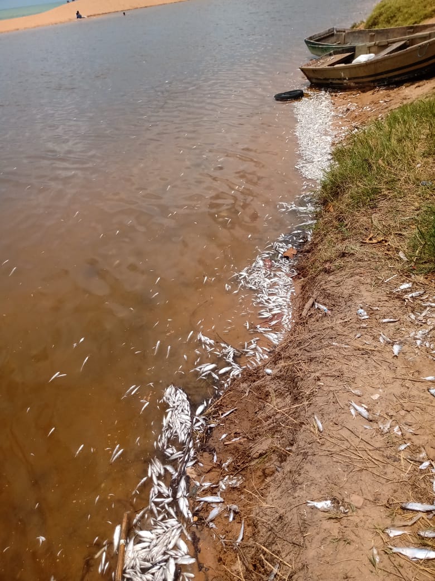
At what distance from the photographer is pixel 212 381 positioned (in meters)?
5.04

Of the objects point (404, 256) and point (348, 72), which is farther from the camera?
point (348, 72)

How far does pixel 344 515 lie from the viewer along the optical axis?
2848 mm

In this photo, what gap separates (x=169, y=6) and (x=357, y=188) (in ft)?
263

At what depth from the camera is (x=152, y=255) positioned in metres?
7.62

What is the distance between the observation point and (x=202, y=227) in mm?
8344

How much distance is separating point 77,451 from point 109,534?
1.15 meters

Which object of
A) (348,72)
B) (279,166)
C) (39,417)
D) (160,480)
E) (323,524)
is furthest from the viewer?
(348,72)

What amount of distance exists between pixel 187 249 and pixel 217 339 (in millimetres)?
2770

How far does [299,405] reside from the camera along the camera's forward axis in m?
3.96

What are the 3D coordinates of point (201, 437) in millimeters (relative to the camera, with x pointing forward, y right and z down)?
(4328, -201, 1852)

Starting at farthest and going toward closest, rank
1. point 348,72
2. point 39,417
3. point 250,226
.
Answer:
1. point 348,72
2. point 250,226
3. point 39,417

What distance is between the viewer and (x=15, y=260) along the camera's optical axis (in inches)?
304

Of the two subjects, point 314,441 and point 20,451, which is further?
point 20,451

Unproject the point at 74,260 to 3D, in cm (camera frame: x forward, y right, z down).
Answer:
(763, -319, -68)

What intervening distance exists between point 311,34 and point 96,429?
101 ft

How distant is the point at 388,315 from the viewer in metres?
4.44

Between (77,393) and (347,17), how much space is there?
38.5 m

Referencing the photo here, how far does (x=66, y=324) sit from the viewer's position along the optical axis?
6207 millimetres

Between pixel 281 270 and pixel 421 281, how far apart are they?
8.65 feet

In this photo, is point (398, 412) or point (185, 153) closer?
point (398, 412)

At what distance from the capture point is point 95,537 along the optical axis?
369 cm

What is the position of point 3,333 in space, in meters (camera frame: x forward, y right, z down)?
(6.12, -3.84, 0.76)
